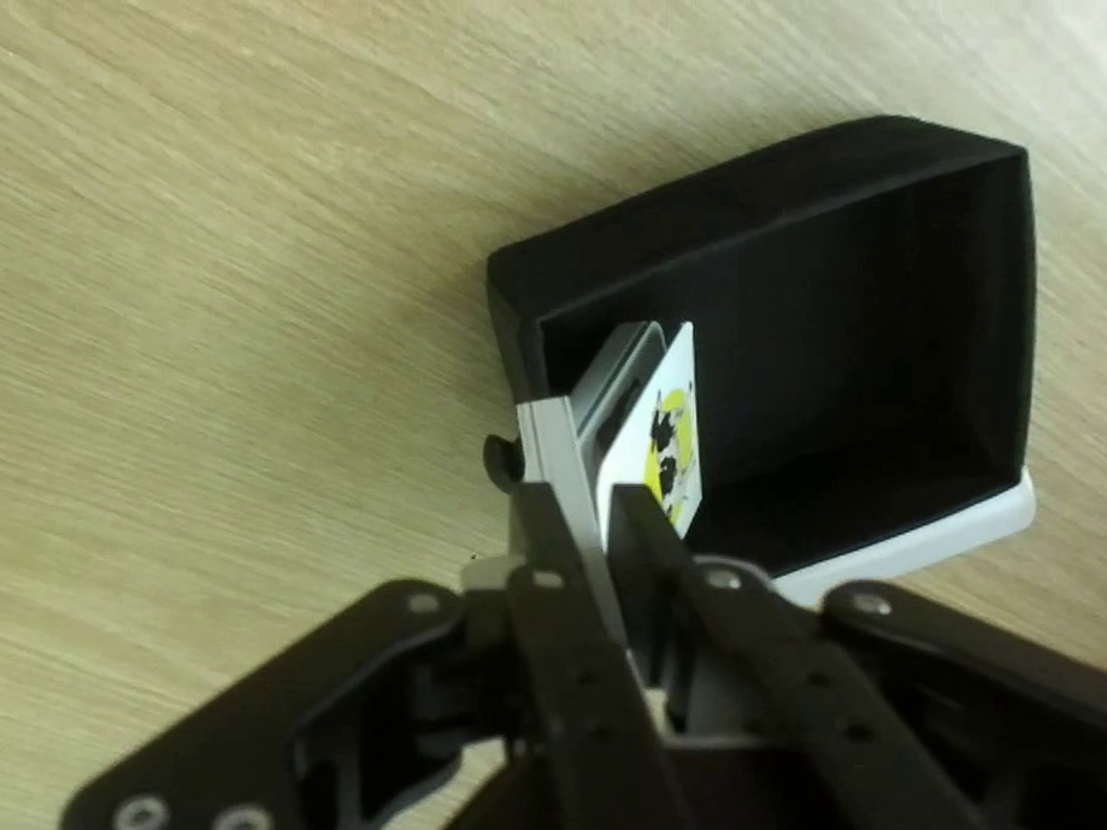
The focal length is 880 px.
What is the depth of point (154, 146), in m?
0.30
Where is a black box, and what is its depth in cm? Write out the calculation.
Position in the image: (864, 349)
Endpoints: (729, 162), (866, 547)
Apparent size = √((866 − 729)² + (547 − 162)²) = 409 px
Actual size ≈ 15.6 cm
Depth = focal length × actual size ÷ apparent size = 880 × 15.6 ÷ 409 = 33.6 cm
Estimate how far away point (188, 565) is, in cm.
38.0
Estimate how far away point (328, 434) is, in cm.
36.0
